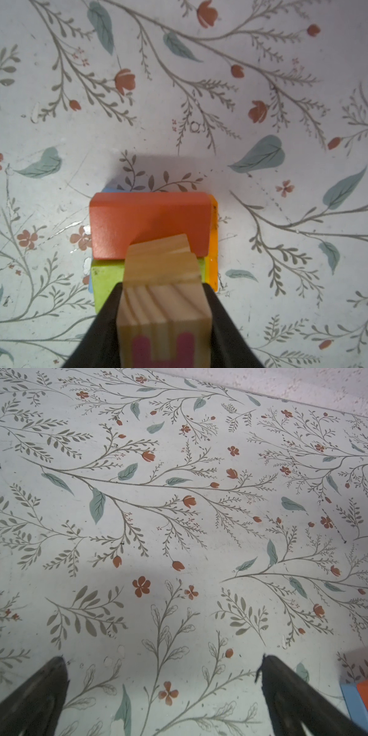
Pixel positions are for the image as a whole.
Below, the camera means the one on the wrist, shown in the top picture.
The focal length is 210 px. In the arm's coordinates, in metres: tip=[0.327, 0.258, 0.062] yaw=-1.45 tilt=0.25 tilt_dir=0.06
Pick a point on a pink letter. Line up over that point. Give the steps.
Pink letter: pixel (162, 320)
Going straight down, the gripper lands at: (160, 295)
Offset right in the picture ≈ 0.000 m
Offset up in the picture ≈ 0.015 m (measured parallel to the ground, though from here the point appears below the landing spot)
Picture right, in the arm's axes = (cos(yaw), sin(yaw)) = (cos(-1.45), sin(-1.45)) = (0.121, -0.993)
Picture up, in the arm's axes = (-sin(yaw), cos(yaw)) = (0.993, 0.121)
Move = offset right * picture right + offset up * picture up = 0.000 * (0.121, -0.993) + 0.015 * (0.993, 0.121) = (0.015, 0.002) m
New position = tip + move = (0.327, 0.258) + (0.015, 0.002) = (0.342, 0.260) m
Distance to move = sqrt(0.015^2 + 0.002^2) = 0.015 m
Lined up already (within 0.02 m)? 0.015 < 0.02, so yes
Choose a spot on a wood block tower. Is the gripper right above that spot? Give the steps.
Wood block tower: pixel (147, 217)
Going straight down, the gripper lands at: (160, 295)
Offset right in the picture ≈ -0.007 m
Offset up in the picture ≈ 0.029 m
Picture right, in the arm's axes = (cos(yaw), sin(yaw)) = (cos(-1.45), sin(-1.45)) = (0.121, -0.993)
Picture up, in the arm's axes = (-sin(yaw), cos(yaw)) = (0.993, 0.121)
Move = offset right * picture right + offset up * picture up = -0.007 * (0.121, -0.993) + 0.029 * (0.993, 0.121) = (0.028, 0.010) m
New position = tip + move = (0.327, 0.258) + (0.028, 0.010) = (0.355, 0.268) m
Distance to move = sqrt(0.028^2 + 0.010^2) = 0.030 m
Lined up (within 0.02 m)? 0.030 >= 0.02, so no
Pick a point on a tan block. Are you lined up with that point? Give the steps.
Tan block: pixel (162, 259)
Going straight down, the gripper lands at: (160, 295)
Offset right in the picture ≈ 0.001 m
Offset up in the picture ≈ 0.018 m
Picture right, in the arm's axes = (cos(yaw), sin(yaw)) = (cos(-1.45), sin(-1.45)) = (0.121, -0.993)
Picture up, in the arm's axes = (-sin(yaw), cos(yaw)) = (0.993, 0.121)
Move = offset right * picture right + offset up * picture up = 0.001 * (0.121, -0.993) + 0.018 * (0.993, 0.121) = (0.018, 0.001) m
New position = tip + move = (0.327, 0.258) + (0.018, 0.001) = (0.345, 0.259) m
Distance to move = sqrt(0.018^2 + 0.001^2) = 0.018 m
Lined up (within 0.02 m)? 0.018 < 0.02, so yes
